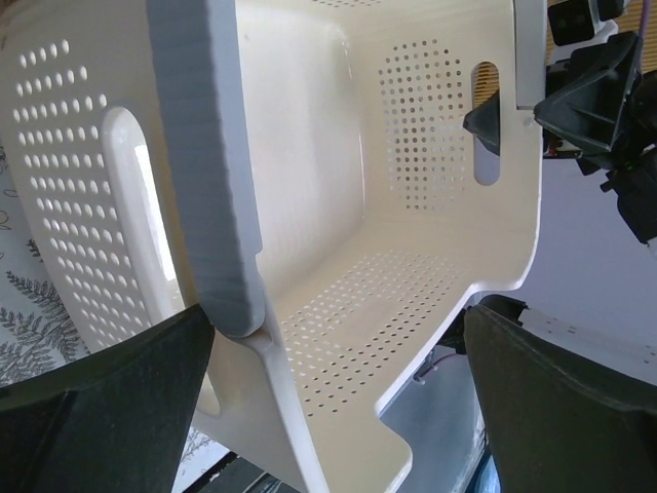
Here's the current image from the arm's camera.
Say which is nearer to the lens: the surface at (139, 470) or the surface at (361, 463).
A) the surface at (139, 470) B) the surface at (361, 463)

A)

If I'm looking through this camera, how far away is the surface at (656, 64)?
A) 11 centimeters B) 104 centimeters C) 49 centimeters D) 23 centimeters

C)

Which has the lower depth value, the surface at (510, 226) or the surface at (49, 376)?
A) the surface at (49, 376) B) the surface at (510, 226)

A)

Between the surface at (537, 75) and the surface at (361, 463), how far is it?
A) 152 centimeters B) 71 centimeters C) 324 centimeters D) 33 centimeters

D)

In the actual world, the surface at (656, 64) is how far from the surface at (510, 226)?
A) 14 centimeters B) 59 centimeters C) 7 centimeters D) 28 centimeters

D)

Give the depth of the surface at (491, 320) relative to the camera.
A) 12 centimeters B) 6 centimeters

A)

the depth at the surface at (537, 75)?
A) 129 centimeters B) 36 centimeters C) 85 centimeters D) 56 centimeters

B)

